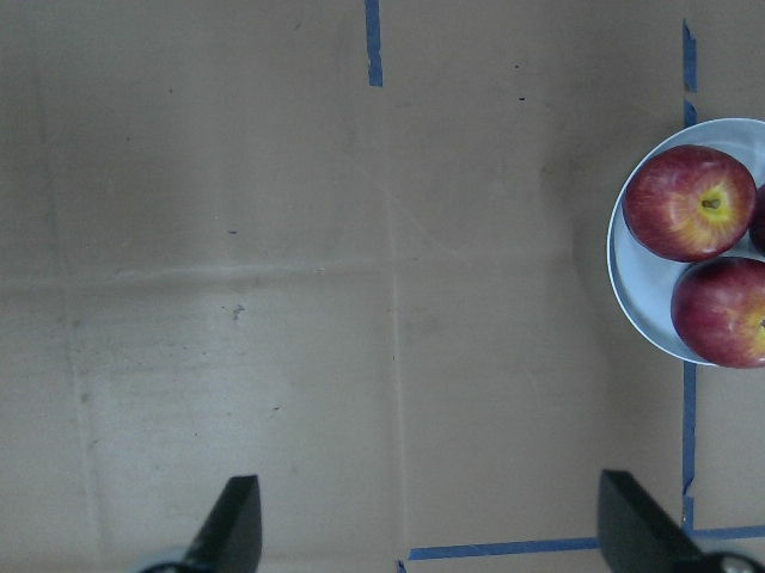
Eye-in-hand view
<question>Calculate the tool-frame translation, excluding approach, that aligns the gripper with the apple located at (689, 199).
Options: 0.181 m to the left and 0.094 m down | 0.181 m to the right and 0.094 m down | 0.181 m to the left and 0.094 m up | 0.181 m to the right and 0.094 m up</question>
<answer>0.181 m to the right and 0.094 m up</answer>
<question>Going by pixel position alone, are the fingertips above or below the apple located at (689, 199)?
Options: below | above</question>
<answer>below</answer>
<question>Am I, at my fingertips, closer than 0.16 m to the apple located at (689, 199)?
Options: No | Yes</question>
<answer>No</answer>
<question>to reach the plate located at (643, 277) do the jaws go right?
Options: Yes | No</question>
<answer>Yes</answer>
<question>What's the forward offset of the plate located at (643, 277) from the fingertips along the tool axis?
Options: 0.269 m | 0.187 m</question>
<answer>0.269 m</answer>
